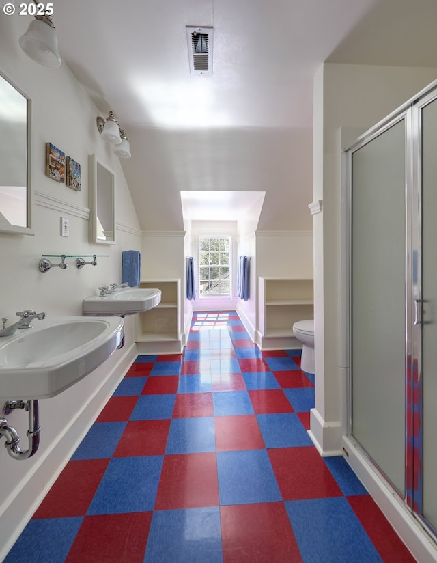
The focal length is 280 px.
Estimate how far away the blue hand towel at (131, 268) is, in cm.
270.7
